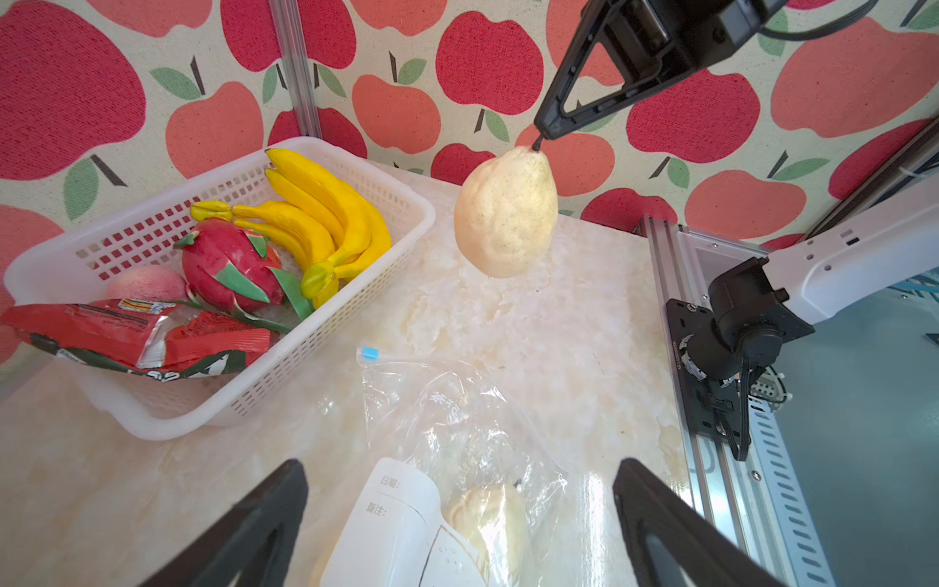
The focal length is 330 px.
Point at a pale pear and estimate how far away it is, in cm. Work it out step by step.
Position in the image: (505, 213)
Endpoints: (453, 226), (558, 200)
Apparent size = √((558 − 453)² + (226 − 200)²) = 108 px
Actual size ≈ 6.5 cm
Depth = focal length × actual size / apparent size = 330 × 6.5 / 108 = 19.9 cm
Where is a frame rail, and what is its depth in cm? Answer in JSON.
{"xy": [663, 264], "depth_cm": 58.2}
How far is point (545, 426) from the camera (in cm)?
38.0
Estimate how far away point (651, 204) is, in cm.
64.9
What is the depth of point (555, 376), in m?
0.42
